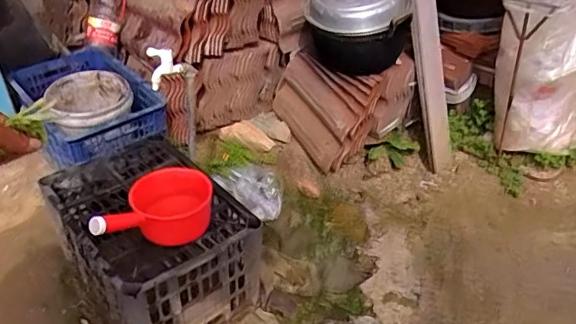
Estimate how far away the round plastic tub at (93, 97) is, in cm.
165.8
